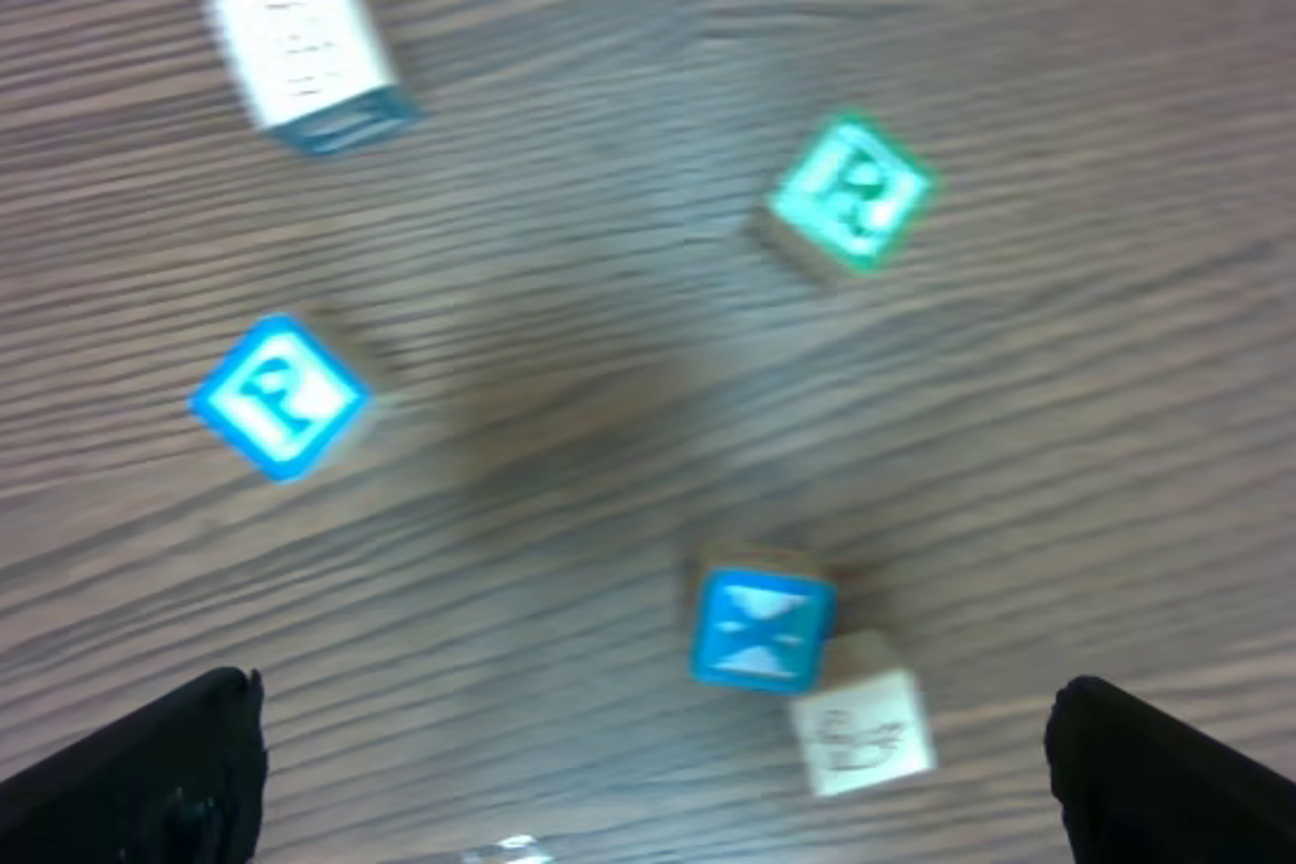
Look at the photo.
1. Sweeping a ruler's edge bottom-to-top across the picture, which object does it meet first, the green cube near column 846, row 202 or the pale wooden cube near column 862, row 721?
The pale wooden cube
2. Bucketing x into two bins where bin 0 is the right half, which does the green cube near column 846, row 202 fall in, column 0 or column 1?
Column 0
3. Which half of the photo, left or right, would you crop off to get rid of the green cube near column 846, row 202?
Right
